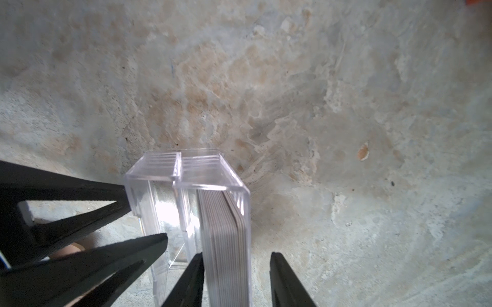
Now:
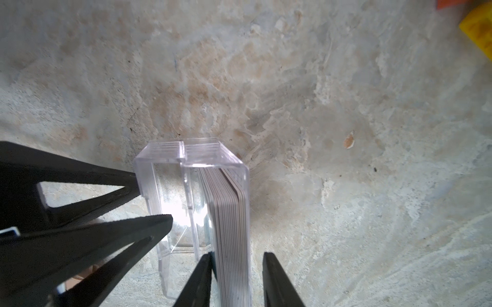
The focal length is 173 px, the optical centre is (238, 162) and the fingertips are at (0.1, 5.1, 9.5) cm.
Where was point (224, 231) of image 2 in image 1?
[221, 263]
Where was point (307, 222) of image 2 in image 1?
[315, 240]
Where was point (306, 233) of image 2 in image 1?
[314, 251]
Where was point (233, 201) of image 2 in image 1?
[231, 231]
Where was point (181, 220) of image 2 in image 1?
[179, 233]
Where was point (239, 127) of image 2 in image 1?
[241, 137]
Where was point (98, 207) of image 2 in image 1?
[89, 224]
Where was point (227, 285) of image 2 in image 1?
out of view
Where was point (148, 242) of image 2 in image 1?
[140, 265]
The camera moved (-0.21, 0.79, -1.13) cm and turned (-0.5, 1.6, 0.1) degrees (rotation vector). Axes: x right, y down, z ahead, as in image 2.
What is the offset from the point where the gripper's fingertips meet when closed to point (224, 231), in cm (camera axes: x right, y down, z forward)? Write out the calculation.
In image 1: (221, 263)
Lens distortion: small
Without the rotation = (221, 263) rotated by (0.5, -1.6, -0.1) degrees = (216, 261)
Disparity in y = 261 − 231 = 30 px
Pixels from centre = 261 − 162 = 99 px
Depth = (focal length × move down − pixels from centre × move ahead) / disparity = (173 × 0.79 − 99 × (-1.13)) / 30 = (136.67 − (-111.87)) / 30 = 248.54 / 30 = 8.3 cm
Right of the camera ≈ -0.7 cm
Down from the camera ≈ 3.1 cm
Offset = (right, down, depth) − fingertips = (-0.7, 3.1, 8.3) − (0.1, 5.1, 9.5) = (-0.8, -2.0, -1.2) cm
Is that point where the fingertips would close? no
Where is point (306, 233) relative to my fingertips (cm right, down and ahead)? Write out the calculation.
In image 1: (314, 251)
Lens distortion: small
Without the rotation = (314, 251) rotated by (0.5, -1.6, -0.1) degrees = (308, 248)
Disparity in y = 248 − 233 = 15 px
Pixels from centre = 248 − 162 = 86 px
Depth = (focal length × move down − pixels from centre × move ahead) / disparity = (173 × 0.79 − 86 × (-1.13)) / 15 = (136.67 − (-97.18)) / 15 = 233.85 / 15 = 15.6 cm
Right of the camera ≈ 6.2 cm
Down from the camera ≈ 6.0 cm
Offset = (right, down, depth) − fingertips = (6.2, 6.0, 15.6) − (0.1, 5.1, 9.5) = (6.1, 0.9, 6.1) cm
Is that point where the fingertips would close? no
